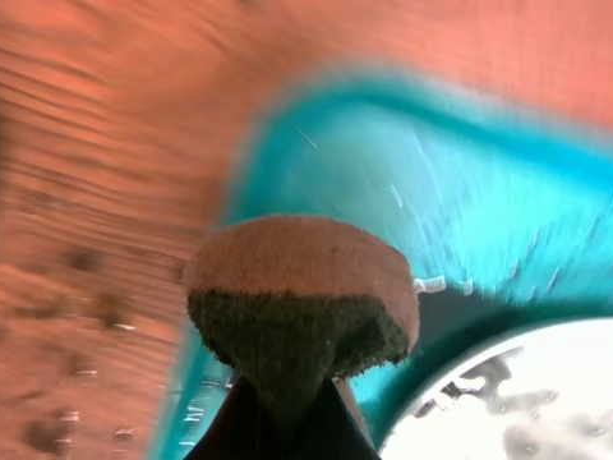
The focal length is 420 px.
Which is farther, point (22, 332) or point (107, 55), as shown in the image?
point (22, 332)

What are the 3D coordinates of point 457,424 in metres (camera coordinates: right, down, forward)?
(0.072, 0.093, 0.200)

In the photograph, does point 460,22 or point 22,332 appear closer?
point 460,22

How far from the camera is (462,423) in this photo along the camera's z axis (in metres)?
0.200

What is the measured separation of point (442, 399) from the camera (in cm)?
19.9

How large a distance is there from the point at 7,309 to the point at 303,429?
198 millimetres

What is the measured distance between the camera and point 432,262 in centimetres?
19.1

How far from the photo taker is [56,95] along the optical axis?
17.9 cm

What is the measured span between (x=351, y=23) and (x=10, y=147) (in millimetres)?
163

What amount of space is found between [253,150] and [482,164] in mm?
99

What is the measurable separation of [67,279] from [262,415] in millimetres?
167

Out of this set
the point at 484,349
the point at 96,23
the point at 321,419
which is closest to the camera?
the point at 321,419

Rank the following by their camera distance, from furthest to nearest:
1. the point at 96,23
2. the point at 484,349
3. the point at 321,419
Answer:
the point at 484,349
the point at 96,23
the point at 321,419

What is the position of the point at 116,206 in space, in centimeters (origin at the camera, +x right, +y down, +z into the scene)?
(-8.8, -1.1, 18.8)

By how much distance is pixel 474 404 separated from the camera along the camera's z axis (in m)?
0.199

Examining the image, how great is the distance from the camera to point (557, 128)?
0.181 metres

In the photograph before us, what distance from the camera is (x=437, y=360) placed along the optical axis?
19.9cm

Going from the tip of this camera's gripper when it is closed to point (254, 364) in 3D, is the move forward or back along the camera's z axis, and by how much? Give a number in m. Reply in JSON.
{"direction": "back", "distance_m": 0.021}

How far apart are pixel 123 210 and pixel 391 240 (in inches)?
4.88

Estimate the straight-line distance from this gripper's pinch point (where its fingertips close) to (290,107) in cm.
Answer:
12.1

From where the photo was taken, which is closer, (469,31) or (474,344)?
(469,31)

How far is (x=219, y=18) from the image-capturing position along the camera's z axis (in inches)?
6.82

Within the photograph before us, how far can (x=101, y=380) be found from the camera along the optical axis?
0.204m

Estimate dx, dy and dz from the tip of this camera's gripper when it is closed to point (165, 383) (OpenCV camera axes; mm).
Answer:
(-64, 44, 109)

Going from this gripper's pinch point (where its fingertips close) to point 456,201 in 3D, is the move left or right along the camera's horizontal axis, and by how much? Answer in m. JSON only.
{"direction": "right", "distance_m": 0.072}

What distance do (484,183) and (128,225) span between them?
6.37 inches

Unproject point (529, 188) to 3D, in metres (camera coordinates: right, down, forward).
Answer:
(0.096, -0.018, 0.185)
